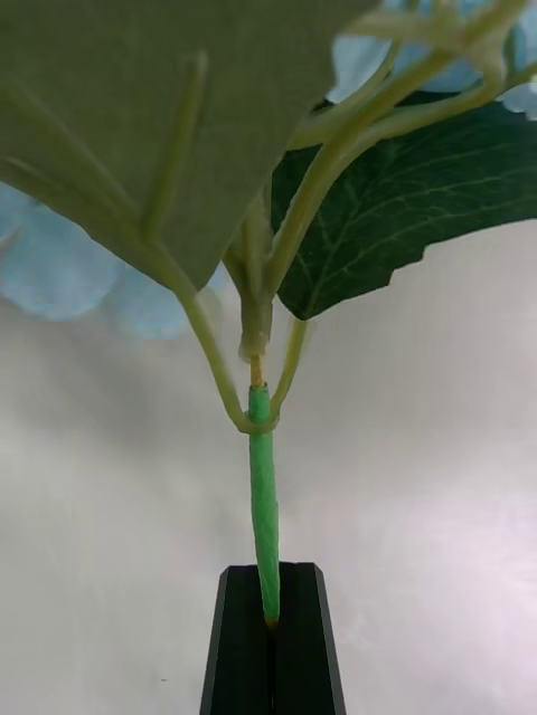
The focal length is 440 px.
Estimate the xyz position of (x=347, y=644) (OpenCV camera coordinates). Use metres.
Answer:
(0.024, 0.082, 0.125)

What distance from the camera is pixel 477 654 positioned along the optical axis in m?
0.122

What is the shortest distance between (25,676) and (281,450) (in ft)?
0.354

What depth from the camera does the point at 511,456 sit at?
4.58 inches

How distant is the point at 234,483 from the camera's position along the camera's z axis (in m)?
0.123

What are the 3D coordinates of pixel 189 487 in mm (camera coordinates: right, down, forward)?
(-21, 36, 124)

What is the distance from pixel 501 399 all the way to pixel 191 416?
83 mm

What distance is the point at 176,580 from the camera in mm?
127

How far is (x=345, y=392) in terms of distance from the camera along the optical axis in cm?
11.8

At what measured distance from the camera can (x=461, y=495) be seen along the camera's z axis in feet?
0.388

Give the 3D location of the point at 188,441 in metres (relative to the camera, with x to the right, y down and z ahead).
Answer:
(-0.021, 0.023, 0.123)

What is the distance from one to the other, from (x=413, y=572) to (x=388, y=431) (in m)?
0.041

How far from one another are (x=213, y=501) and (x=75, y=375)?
0.053 metres

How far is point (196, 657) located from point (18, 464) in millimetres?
78

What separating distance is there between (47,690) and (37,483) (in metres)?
0.066

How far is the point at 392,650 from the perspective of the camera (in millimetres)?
124

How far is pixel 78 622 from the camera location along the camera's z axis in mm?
131

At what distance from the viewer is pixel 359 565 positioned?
122 mm
